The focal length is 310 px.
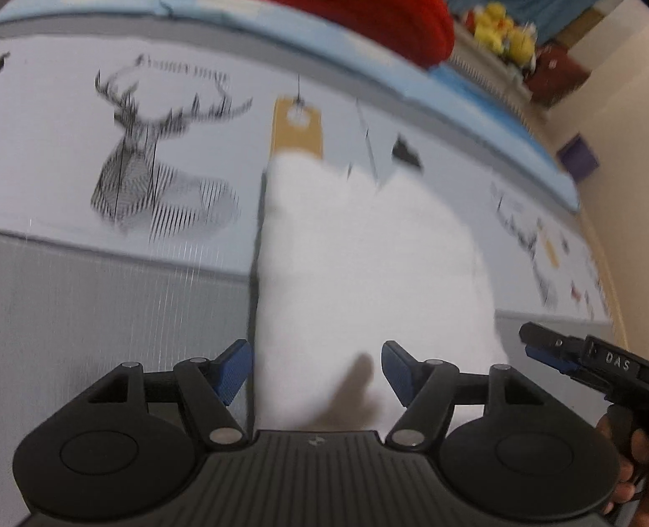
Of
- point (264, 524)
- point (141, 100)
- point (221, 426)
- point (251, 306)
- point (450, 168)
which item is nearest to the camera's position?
point (264, 524)

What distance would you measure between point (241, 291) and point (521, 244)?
49.8 cm

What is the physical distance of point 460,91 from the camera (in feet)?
2.437

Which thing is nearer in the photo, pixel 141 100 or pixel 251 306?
pixel 251 306

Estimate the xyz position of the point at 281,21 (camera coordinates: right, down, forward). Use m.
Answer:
(-0.073, -0.425, 0.418)

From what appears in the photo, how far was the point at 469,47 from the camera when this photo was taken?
95.9 cm

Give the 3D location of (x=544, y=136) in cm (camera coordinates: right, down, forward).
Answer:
(105.9, -61.9, 112.7)

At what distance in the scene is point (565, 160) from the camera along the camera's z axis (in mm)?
1114

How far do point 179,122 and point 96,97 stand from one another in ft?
0.339

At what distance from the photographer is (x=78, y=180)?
179 mm

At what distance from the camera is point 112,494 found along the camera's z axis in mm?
34

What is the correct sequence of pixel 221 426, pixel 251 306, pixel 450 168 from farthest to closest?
pixel 450 168, pixel 251 306, pixel 221 426

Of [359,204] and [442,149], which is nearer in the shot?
[359,204]

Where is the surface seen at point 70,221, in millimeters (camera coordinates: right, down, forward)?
(-181, -32, 165)

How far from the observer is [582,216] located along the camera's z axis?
892 millimetres

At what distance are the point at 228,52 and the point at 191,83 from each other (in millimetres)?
110

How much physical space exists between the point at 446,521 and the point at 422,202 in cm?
27.8

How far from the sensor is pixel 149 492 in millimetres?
37

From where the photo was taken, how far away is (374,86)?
479mm

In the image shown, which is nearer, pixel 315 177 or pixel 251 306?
pixel 251 306

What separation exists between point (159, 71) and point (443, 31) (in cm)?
62.5

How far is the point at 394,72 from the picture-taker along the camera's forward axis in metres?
0.520

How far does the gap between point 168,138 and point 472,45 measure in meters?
1.315
